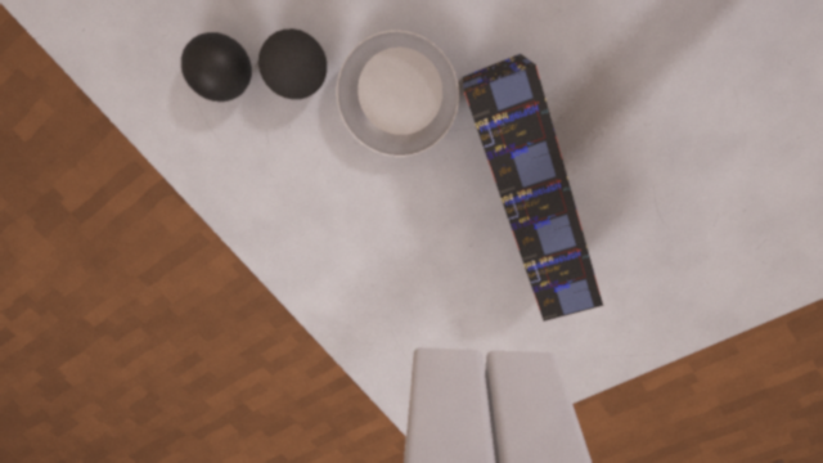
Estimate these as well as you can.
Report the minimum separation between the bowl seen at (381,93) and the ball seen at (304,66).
about 10 millimetres
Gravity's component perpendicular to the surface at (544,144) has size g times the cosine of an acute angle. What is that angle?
about 0 degrees
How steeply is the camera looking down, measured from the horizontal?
about 64 degrees
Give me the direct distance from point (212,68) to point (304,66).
about 74 millimetres
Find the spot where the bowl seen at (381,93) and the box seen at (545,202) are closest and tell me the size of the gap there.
about 4 millimetres
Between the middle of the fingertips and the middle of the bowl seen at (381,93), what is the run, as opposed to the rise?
about 55 millimetres
